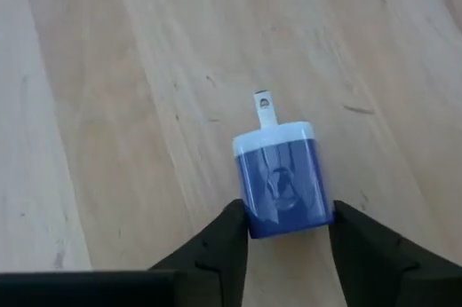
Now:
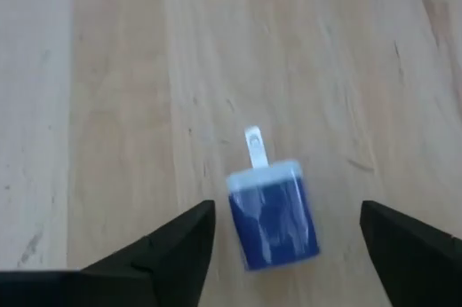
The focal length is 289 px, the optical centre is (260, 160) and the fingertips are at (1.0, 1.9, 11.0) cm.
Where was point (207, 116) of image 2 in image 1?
[191, 98]
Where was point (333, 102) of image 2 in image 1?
[316, 50]
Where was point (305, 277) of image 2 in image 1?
[322, 238]
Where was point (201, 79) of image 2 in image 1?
[176, 63]
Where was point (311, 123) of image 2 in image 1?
[298, 78]
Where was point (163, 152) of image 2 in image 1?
[156, 144]
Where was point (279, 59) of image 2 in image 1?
[250, 21]
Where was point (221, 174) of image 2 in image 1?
[216, 152]
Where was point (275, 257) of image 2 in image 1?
[284, 222]
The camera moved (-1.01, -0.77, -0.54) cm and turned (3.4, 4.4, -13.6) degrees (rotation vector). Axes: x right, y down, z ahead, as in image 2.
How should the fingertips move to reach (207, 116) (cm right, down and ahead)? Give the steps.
Match in image 1: (191, 98)
Lens distortion: small
Corrected for the turn = (191, 98) rotated by (-3.4, -4.4, 13.6) degrees = (183, 97)
Parallax in x = 183 − 207 = -24 px
Pixels from centre = 183 − 260 = -77 px
Depth = (focal length × move right − pixels from centre × move ahead) / parallax = (289 × (-1.01) − (-77) × (-0.54)) / (-24) = (-291.89 − 41.58) / (-24) = -333.47 / (-24) = 13.9 cm
Right of the camera = (x − centre x) × depth / focal length = (207 − 260) × 13.9 / 289 = -2.5 cm
Down from the camera = (y − centre y) × depth / focal length = (116 − 160) × 13.9 / 289 = -2.1 cm
From the fingertips = (right, down, depth) − fingertips = (-2.5, -2.1, 13.9) − (1.0, 1.9, 11.0) = (-3.5, -4.0, 2.9) cm
Between the fingers? no
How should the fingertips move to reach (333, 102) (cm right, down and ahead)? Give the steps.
Match in image 1: (316, 50)
Lens distortion: small
Corrected for the turn = (316, 50) rotated by (-3.4, -4.4, 13.6) degrees = (314, 84)
Parallax in x = 314 − 333 = -19 px
Pixels from centre = 314 − 260 = 54 px
Depth = (focal length × move right − pixels from centre × move ahead) / parallax = (289 × (-1.01) − 54 × (-0.54)) / (-19) = (-291.89 − (-29.16)) / (-19) = -262.73 / (-19) = 13.8 cm
Right of the camera = (x − centre x) × depth / focal length = (333 − 260) × 13.8 / 289 = 3.5 cm
Down from the camera = (y − centre y) × depth / focal length = (102 − 160) × 13.8 / 289 = -2.8 cm
From the fingertips = (right, down, depth) − fingertips = (3.5, -2.8, 13.8) − (1.0, 1.9, 11.0) = (2.5, -4.7, 2.8) cm
Between the fingers? no
